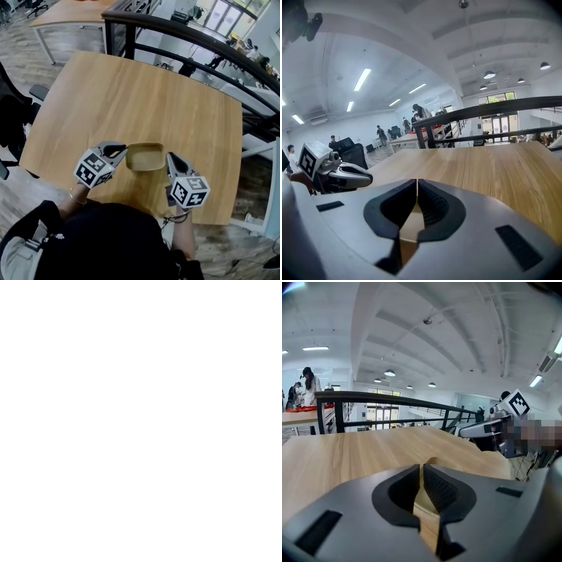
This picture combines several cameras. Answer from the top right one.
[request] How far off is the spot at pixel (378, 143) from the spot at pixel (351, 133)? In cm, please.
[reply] Approximately 175.8 cm.
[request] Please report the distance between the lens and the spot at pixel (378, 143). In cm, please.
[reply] Approximately 500.3 cm.
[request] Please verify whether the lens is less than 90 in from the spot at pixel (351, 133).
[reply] No.
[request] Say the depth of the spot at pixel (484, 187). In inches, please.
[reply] Approximately 8.8 in.
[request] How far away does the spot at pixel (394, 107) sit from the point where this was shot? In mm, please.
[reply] Approximately 5482 mm.
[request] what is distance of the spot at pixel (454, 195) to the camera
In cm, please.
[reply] Approximately 6.6 cm.
